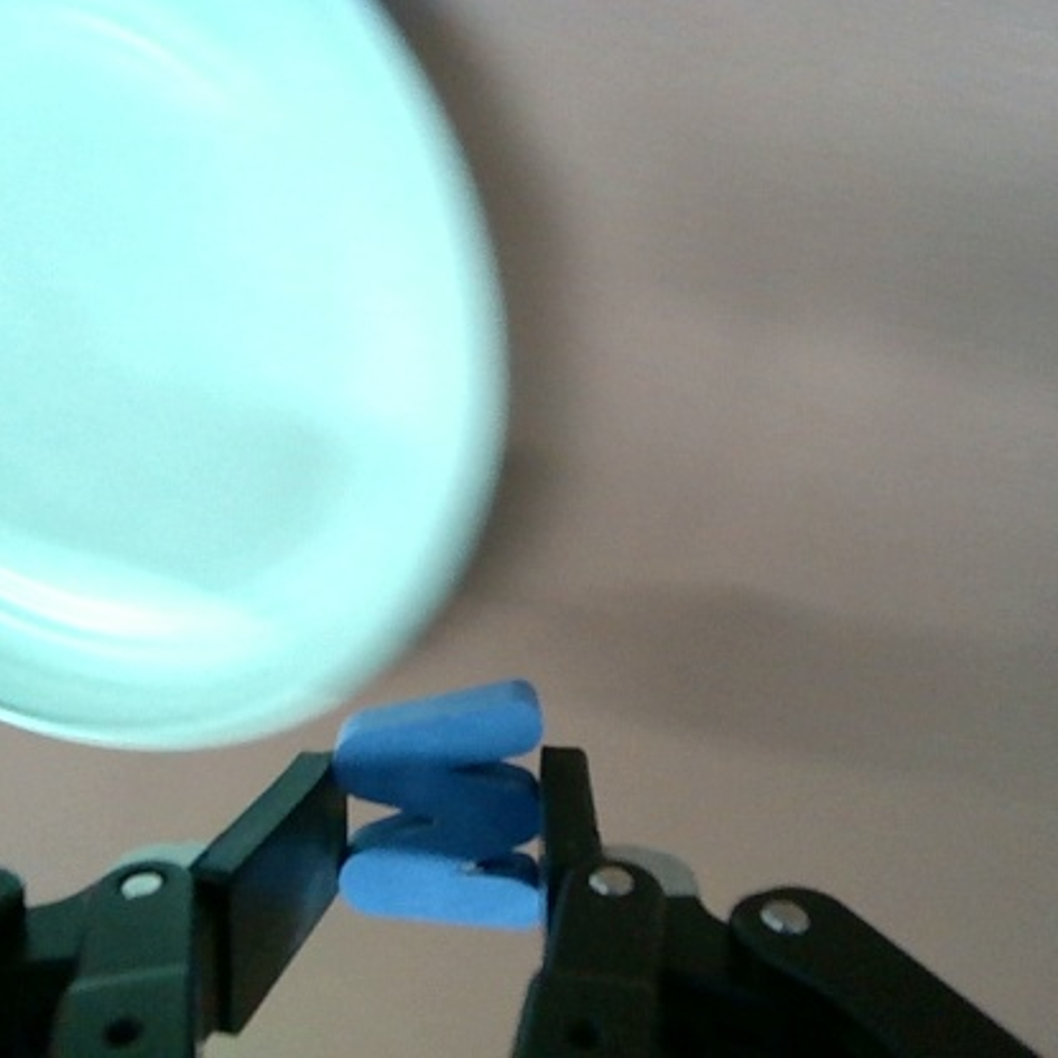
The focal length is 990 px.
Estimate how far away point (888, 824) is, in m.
0.23
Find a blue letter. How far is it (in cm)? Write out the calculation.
Position in the image: (442, 804)
Edges: (435, 696), (442, 920)
Size in the image = sqrt((442 - 435)^2 + (920 - 696)^2) = 224 px
Physical size ≈ 3.3 cm
Depth = focal length * physical size / size in the image = 990 * 3.3 / 224 = 14.6 cm
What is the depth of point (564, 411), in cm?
20.2
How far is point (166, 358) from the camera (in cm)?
21.1
